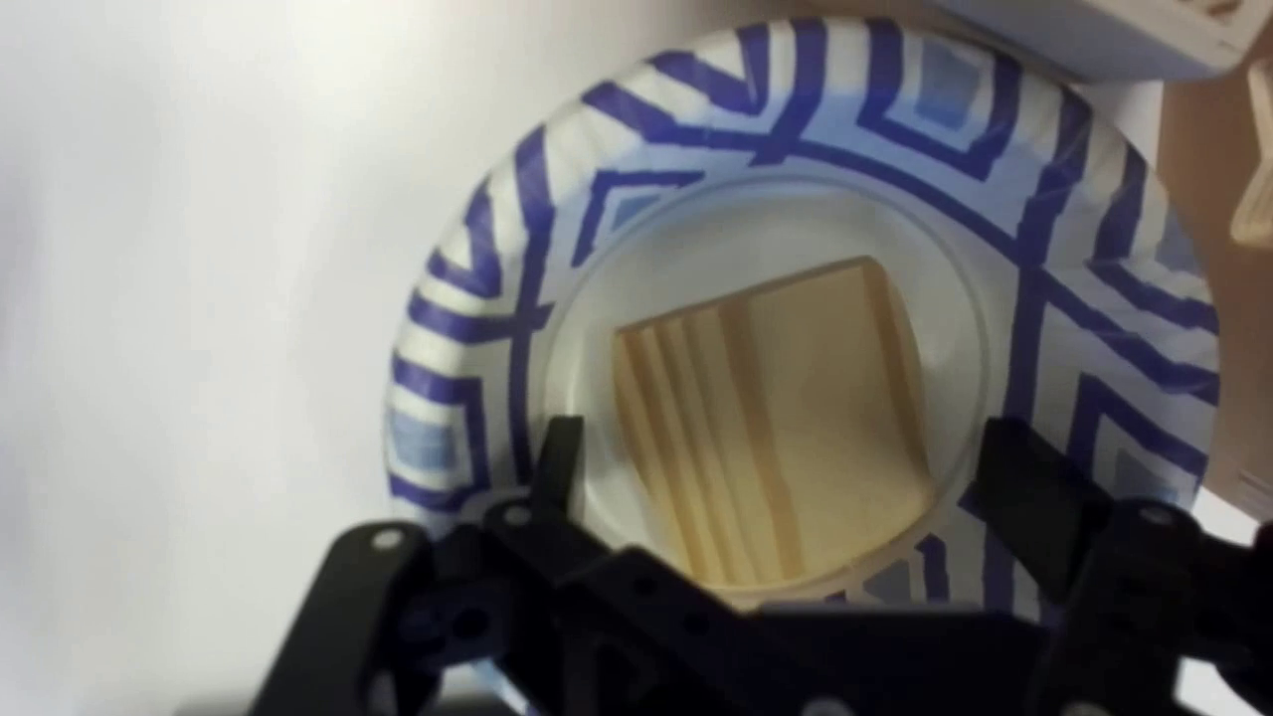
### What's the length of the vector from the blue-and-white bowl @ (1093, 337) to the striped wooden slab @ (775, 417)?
~60 mm

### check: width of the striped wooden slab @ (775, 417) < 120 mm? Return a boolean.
true

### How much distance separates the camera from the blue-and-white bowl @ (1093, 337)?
~129 mm

